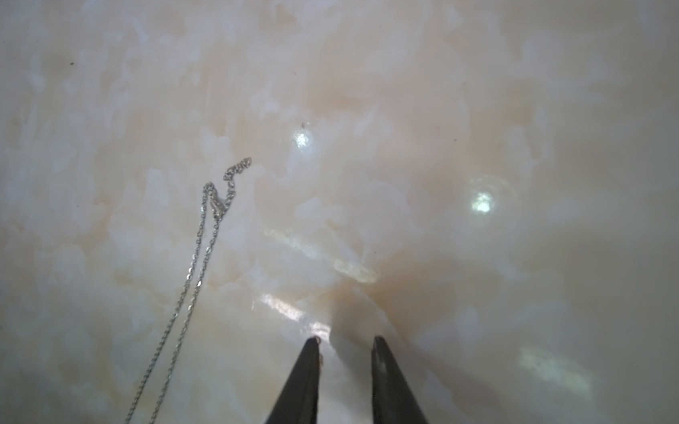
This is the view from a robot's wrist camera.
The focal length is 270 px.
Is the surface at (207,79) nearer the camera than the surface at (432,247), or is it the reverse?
surface at (432,247)
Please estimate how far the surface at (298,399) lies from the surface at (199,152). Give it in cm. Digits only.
10.6
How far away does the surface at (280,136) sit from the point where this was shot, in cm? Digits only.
11.2
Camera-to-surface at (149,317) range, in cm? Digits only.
13.9
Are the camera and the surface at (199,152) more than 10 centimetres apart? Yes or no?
Yes.
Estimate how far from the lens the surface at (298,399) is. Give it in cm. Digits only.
6.9
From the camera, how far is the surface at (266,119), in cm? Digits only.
11.4
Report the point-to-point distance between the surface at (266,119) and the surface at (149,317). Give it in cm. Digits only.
11.1
